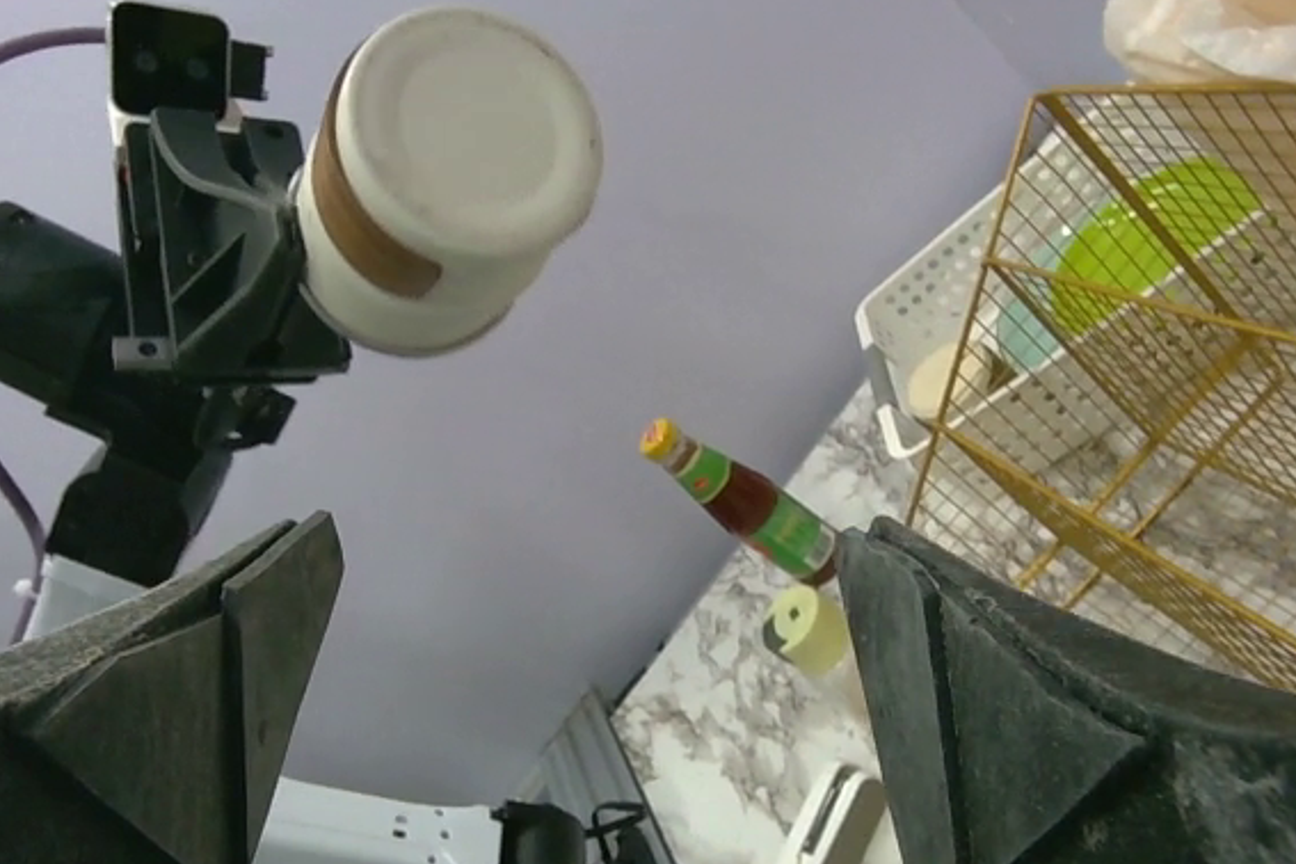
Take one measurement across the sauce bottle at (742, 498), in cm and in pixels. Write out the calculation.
Actual size ≈ 4.9 cm
Endpoints: (722, 527), (760, 475)
Apparent size = √((760 - 722)² + (527 - 475)²) = 64 px
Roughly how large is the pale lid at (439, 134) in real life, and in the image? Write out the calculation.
Actual size ≈ 6.4 cm
Endpoints: (339, 134), (600, 134)
Apparent size = 600 - 339 = 261 px
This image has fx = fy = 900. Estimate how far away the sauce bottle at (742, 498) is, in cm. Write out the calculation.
Distance = focal length · actual size / apparent size = 900 · 4.9 / 64 = 68.9 cm
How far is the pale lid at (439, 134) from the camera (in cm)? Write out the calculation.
Distance = focal length · actual size / apparent size = 900 · 6.4 / 261 = 22.1 cm
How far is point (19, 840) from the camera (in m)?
0.07
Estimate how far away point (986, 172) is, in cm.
89.1
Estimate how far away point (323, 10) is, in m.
0.71
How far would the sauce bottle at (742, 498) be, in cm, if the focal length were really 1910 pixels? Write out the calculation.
Distance = focal length · actual size / apparent size = 1910 · 4.9 / 64 = 146.2 cm
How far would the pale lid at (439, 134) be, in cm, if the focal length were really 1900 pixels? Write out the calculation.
Distance = focal length · actual size / apparent size = 1900 · 6.4 / 261 = 46.6 cm
